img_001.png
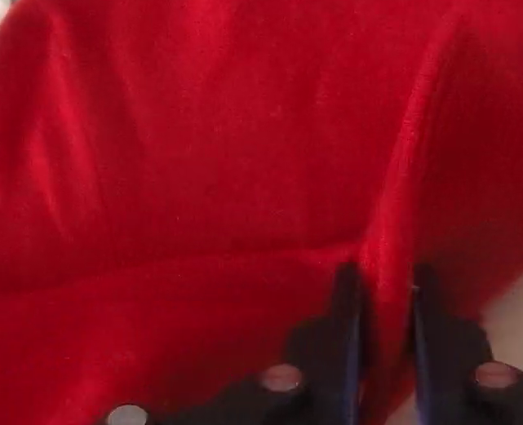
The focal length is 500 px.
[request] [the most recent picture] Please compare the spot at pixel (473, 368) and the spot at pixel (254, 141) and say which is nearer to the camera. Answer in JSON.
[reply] {"result": "spot at pixel (473, 368)"}
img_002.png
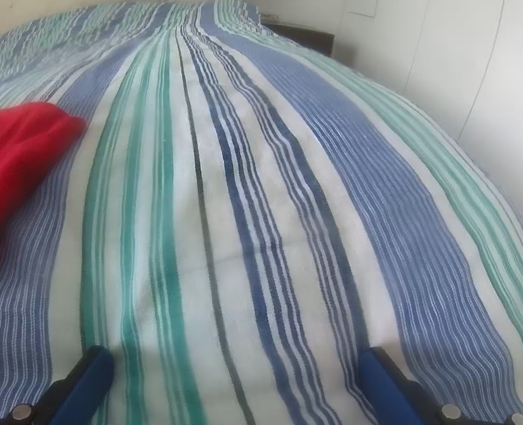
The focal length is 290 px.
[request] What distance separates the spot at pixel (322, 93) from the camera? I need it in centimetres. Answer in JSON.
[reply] {"result_cm": 22.4}
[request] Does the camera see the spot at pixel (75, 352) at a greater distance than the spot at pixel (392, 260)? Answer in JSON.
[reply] {"result": false}
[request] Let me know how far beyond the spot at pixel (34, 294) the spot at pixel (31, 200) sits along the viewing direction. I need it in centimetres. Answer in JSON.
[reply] {"result_cm": 4.3}
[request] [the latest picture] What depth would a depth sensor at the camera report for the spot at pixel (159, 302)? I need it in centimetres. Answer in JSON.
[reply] {"result_cm": 8.9}
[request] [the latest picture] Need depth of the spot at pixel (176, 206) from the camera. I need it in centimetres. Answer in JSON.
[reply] {"result_cm": 12.4}
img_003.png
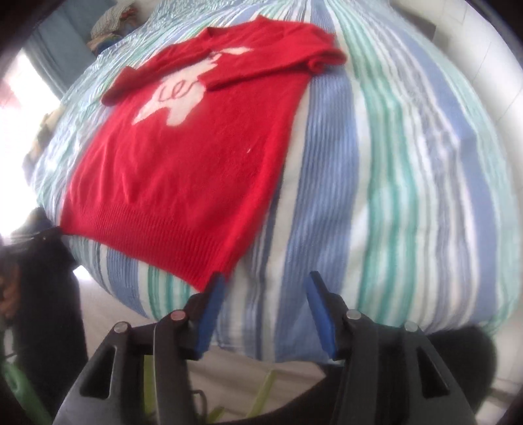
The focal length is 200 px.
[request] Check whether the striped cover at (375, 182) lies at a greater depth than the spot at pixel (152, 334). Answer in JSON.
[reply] {"result": true}
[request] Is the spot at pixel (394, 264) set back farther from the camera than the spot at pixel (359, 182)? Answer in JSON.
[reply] {"result": false}
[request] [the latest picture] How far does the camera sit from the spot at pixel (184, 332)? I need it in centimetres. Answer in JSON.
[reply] {"result_cm": 6.9}
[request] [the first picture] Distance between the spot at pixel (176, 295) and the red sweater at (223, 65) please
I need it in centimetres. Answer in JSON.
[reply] {"result_cm": 6.1}
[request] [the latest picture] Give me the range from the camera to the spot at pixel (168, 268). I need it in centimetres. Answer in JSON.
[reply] {"result_cm": 15.7}
